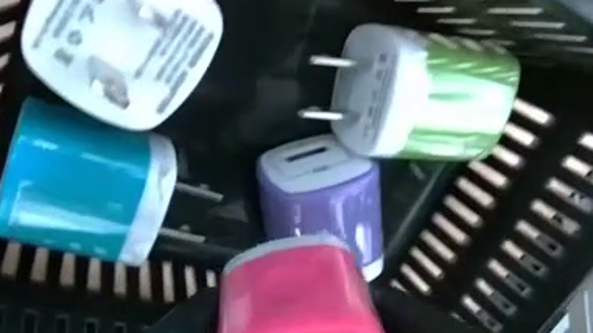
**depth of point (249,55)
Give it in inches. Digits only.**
5.2

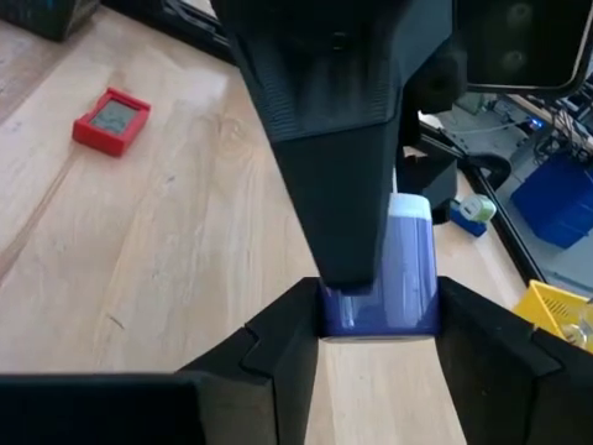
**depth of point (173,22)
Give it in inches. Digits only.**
19.0

